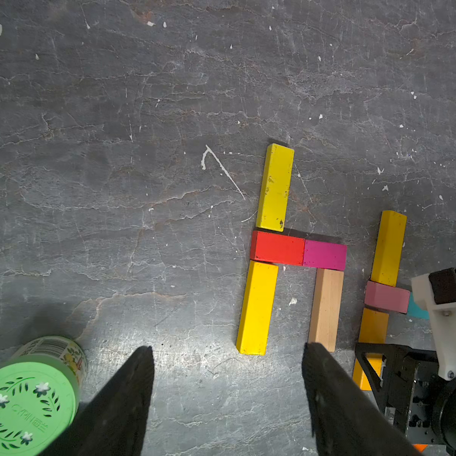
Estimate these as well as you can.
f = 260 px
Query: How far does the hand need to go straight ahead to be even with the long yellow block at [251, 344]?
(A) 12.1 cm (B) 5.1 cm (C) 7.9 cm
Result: (A)
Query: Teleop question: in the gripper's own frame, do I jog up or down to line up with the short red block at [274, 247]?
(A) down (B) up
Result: (A)
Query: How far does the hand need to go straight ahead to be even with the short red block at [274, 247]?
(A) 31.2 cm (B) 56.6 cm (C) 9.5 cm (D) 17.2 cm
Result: (D)
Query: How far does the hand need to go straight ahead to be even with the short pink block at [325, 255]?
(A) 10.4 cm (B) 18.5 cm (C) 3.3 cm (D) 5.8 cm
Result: (B)
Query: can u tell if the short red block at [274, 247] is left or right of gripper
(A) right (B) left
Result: (A)
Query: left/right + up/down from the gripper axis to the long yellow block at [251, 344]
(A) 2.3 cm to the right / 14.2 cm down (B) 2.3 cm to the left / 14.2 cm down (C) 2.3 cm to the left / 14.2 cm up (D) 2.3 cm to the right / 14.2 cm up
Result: (A)
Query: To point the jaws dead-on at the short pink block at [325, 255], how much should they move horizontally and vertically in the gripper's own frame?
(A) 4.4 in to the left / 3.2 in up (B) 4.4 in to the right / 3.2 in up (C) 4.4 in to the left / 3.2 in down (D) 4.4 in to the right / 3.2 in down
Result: (D)
